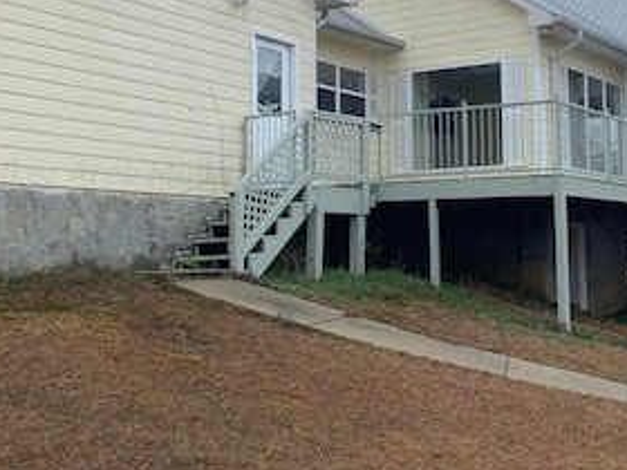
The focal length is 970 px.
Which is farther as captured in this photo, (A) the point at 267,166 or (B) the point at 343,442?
(A) the point at 267,166

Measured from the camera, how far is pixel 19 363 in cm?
718

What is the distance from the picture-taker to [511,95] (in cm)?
1598

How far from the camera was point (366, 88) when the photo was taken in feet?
56.0

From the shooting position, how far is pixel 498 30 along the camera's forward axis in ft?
52.6

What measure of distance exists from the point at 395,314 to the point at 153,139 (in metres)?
3.56

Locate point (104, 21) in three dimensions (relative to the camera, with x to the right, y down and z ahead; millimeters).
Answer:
(-2376, -2449, 11154)

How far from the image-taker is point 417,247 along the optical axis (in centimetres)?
1717

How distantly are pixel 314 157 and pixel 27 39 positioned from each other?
394cm

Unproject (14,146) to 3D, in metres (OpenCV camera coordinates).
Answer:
(-3.04, -0.92, 10.16)

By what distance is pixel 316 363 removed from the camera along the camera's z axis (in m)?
8.14

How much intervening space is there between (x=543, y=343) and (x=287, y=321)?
322 cm

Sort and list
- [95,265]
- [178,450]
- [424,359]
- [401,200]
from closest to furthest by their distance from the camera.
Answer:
[178,450] < [424,359] < [95,265] < [401,200]

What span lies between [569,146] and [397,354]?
20.5 feet

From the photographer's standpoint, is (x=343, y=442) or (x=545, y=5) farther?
(x=545, y=5)

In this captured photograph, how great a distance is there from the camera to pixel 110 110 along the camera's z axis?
1119cm

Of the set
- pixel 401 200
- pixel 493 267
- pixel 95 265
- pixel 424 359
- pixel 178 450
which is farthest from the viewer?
pixel 493 267

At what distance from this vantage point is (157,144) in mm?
11764

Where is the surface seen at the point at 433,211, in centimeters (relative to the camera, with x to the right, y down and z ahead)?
(177, -35, 1410)

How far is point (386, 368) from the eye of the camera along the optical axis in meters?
8.36

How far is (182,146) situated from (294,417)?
6.09 meters

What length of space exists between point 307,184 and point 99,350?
5.14 metres

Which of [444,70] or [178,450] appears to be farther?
[444,70]
